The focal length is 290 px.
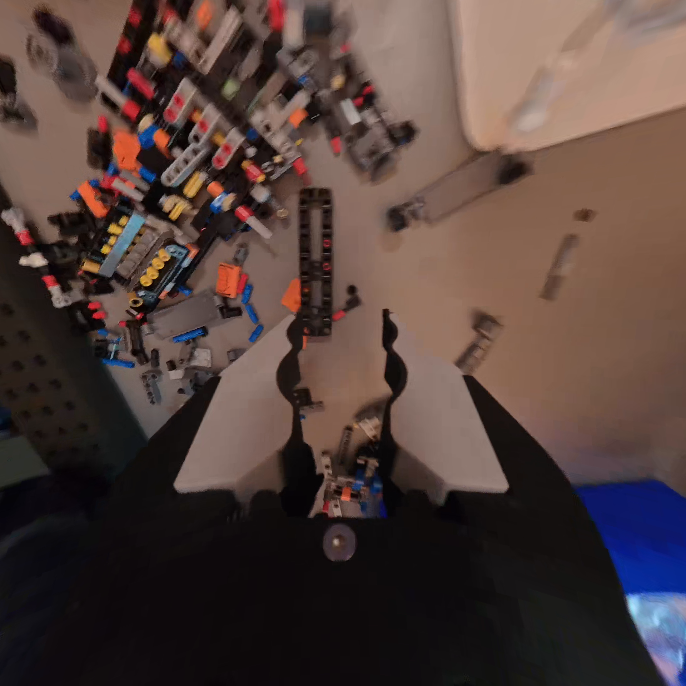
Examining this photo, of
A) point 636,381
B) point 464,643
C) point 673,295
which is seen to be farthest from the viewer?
point 636,381

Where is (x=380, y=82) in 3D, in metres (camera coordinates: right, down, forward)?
(0.024, -0.165, 0.182)

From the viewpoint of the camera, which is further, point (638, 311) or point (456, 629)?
point (638, 311)

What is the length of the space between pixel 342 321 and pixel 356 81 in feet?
0.511

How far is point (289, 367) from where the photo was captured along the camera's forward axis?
10.2 cm

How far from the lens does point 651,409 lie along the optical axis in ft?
0.823

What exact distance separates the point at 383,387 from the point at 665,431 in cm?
25.5

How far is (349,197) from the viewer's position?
0.205 meters

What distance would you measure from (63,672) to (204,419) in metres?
0.045

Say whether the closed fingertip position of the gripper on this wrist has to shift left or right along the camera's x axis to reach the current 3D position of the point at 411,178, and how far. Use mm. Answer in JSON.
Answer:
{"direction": "right", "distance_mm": 47}

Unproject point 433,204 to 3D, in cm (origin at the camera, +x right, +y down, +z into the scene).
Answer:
(6.4, -9.7, 20.2)

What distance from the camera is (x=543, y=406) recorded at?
25.4cm

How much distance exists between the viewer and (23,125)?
0.635ft

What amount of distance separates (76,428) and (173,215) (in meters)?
0.206

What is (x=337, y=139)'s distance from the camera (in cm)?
18.9

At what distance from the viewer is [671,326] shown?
0.742 ft

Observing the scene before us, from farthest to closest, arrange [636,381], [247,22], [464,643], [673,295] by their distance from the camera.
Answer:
[636,381]
[673,295]
[247,22]
[464,643]

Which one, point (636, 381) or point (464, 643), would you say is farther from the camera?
point (636, 381)

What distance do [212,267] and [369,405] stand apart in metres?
0.175

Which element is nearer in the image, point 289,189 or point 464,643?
point 464,643

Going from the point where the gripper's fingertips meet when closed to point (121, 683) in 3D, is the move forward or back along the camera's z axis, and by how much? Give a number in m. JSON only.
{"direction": "back", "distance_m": 0.116}

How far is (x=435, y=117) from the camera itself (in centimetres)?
18.7

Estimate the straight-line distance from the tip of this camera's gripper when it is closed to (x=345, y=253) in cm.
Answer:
8.5

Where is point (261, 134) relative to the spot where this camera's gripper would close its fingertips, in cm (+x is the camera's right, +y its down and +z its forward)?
(-4.8, -10.7, 1.5)

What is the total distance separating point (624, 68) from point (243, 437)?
28.7 centimetres

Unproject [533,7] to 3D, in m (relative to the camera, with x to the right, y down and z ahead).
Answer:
(0.109, -0.192, 0.165)

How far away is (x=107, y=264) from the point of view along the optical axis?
0.650ft
